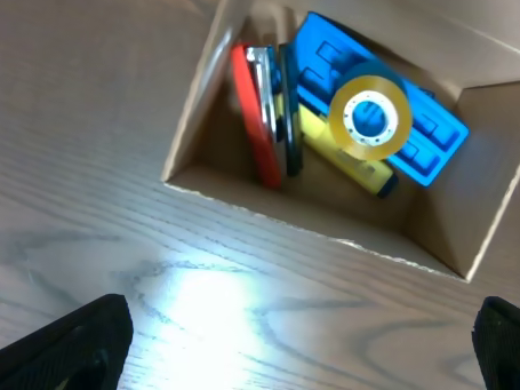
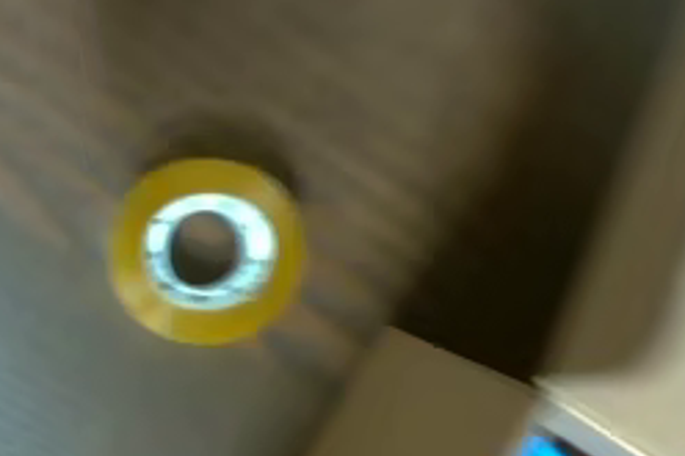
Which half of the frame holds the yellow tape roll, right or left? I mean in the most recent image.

left

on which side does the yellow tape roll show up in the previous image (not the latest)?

right

